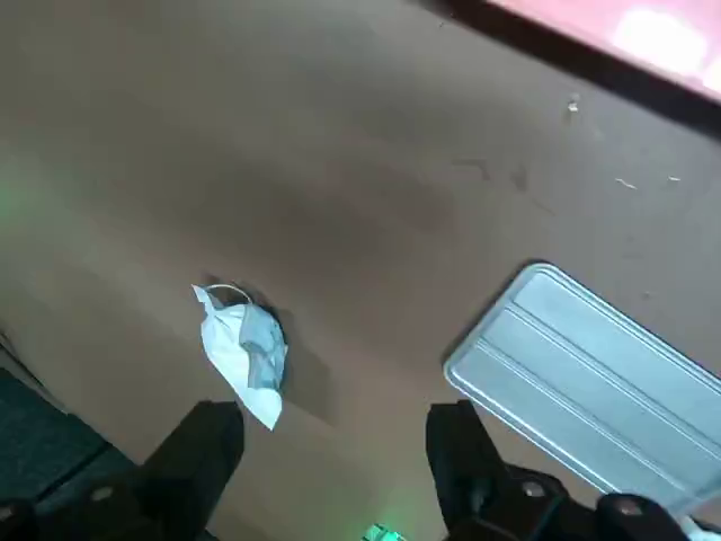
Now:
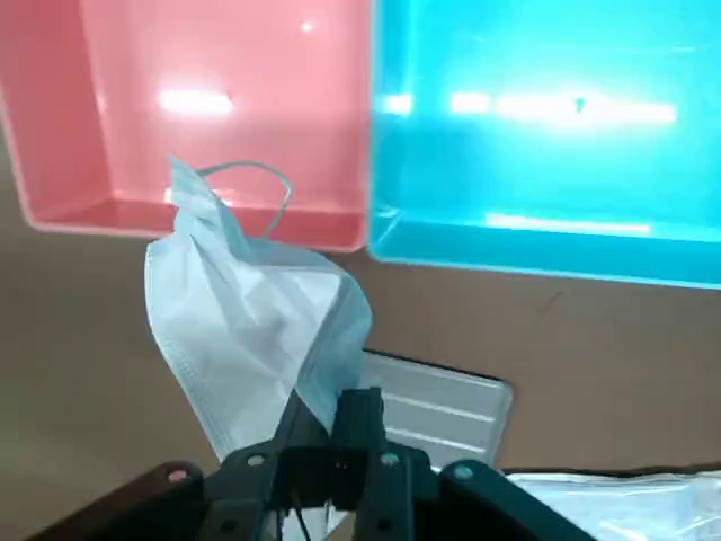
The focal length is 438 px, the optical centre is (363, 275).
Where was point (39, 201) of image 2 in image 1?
out of view
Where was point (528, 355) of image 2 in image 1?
out of view
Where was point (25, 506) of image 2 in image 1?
[65, 312]
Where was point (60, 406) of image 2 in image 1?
[145, 221]
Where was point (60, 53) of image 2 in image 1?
out of view
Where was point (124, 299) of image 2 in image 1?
[289, 118]
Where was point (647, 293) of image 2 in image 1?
out of view
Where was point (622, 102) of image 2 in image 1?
out of view
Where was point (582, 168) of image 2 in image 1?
out of view
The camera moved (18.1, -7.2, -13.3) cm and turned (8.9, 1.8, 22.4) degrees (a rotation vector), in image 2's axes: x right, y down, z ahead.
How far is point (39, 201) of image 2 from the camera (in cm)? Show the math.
Match in image 1: out of view, so can't triangulate
Depth ≈ 39.3 cm
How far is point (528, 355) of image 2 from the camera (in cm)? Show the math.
Match in image 1: out of view, so can't triangulate
Depth ≈ 44.9 cm
